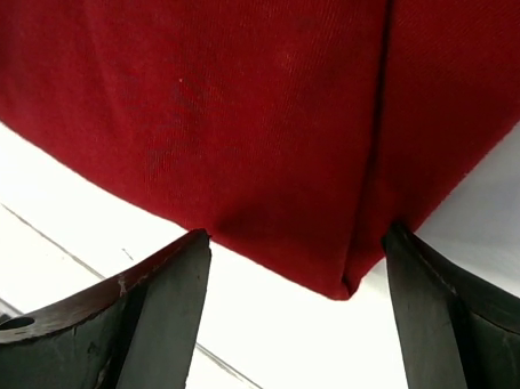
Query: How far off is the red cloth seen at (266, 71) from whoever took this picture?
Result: 4.4 inches
